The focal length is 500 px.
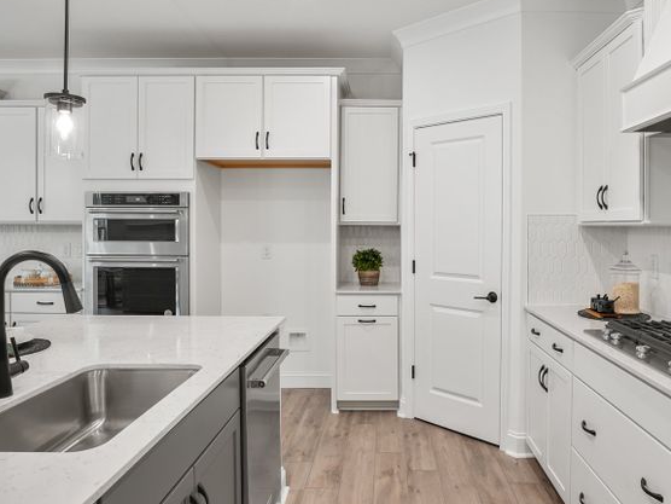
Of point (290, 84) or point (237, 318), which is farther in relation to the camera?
point (290, 84)

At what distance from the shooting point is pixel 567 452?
2.24 metres

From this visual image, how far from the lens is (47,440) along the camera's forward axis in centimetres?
164

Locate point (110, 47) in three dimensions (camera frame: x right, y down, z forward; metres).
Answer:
(-1.79, -1.66, 4.28)

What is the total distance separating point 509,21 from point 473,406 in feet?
8.04

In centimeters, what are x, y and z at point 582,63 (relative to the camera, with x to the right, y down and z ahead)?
(144, -109, 271)

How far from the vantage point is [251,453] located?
204 cm

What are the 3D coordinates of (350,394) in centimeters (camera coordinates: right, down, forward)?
(13, 105, 376)

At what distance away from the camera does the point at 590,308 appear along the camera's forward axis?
2545 mm

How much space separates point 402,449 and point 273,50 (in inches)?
126

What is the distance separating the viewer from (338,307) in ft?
12.3

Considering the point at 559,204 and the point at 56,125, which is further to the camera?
the point at 559,204

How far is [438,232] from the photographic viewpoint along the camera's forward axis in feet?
11.0

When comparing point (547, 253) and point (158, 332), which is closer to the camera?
point (158, 332)

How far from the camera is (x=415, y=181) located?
3461 millimetres

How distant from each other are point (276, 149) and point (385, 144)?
829mm

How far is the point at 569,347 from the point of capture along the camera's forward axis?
2240 millimetres

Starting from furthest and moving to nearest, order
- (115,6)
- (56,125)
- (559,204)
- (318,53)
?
(318,53) > (115,6) > (559,204) > (56,125)

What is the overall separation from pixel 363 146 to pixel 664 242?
88.3 inches

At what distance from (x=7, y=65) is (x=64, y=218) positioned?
5.13ft

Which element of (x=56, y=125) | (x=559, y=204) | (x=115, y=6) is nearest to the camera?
(x=56, y=125)

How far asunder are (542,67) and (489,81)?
1.09 ft

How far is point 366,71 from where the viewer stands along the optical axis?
430 cm
